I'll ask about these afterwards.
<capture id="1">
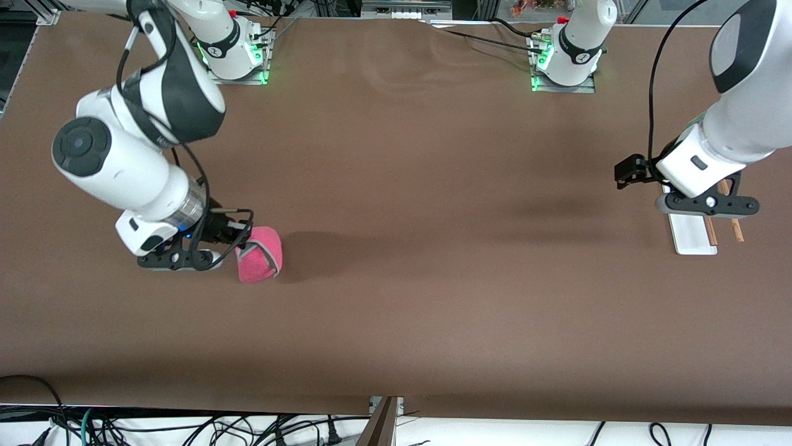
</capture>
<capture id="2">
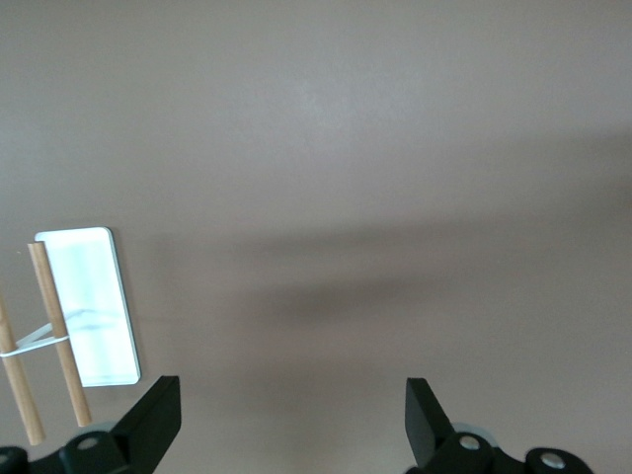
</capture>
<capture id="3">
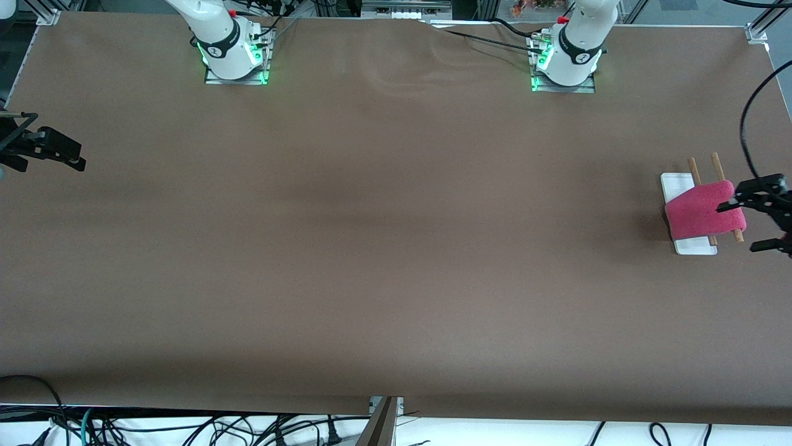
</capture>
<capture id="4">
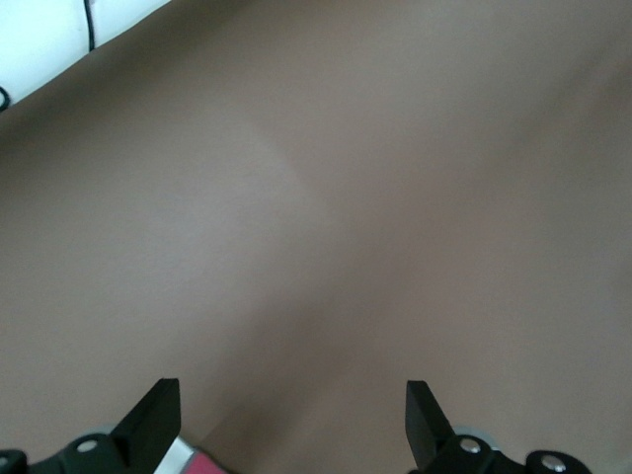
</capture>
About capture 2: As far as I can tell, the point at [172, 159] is 50.8cm from the camera.
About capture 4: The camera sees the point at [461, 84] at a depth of 61.0cm.
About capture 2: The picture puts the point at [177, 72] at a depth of 48.3cm.
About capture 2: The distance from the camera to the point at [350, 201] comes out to 50.8cm.
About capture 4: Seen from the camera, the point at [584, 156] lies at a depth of 66.5cm.
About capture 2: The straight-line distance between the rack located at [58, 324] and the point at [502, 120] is 59.4cm.
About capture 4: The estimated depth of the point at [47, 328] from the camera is 44.6cm.
